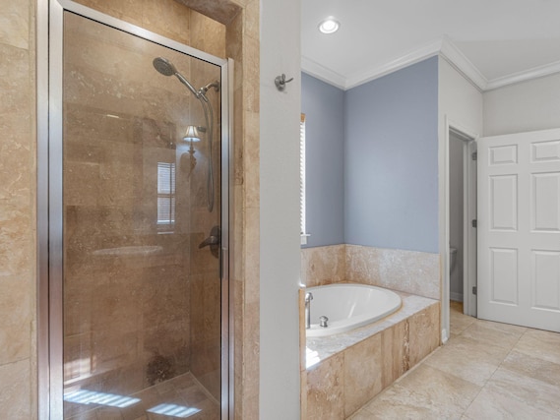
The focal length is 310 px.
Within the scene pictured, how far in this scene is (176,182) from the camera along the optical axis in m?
1.51

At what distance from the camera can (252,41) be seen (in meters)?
1.31

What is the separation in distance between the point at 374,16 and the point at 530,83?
84.3 inches

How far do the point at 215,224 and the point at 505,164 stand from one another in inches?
126

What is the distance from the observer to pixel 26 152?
0.84m

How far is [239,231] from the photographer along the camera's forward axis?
132cm

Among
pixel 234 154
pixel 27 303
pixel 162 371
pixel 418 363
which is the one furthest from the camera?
pixel 418 363

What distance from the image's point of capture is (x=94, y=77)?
129 centimetres

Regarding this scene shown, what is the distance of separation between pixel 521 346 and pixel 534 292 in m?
0.70

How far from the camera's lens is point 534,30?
243 centimetres

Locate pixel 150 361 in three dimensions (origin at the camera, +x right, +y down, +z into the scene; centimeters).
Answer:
(-67, 78, 160)

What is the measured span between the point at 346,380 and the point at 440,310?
4.47 feet

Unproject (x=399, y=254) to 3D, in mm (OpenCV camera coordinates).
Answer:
(1142, 424, 2936)

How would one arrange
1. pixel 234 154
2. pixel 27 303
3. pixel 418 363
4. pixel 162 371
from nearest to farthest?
pixel 27 303
pixel 234 154
pixel 162 371
pixel 418 363

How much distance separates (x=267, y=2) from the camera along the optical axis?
1.37 metres

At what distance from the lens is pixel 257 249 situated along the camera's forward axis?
4.38ft

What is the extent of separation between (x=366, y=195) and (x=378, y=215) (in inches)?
10.0

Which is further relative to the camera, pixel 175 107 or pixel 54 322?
pixel 175 107

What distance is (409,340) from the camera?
90.1 inches

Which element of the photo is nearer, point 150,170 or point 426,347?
point 150,170

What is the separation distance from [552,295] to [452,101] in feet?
6.91

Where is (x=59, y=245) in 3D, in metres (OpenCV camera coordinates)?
(-0.70, 0.11, 0.99)

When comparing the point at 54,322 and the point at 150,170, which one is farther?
the point at 150,170
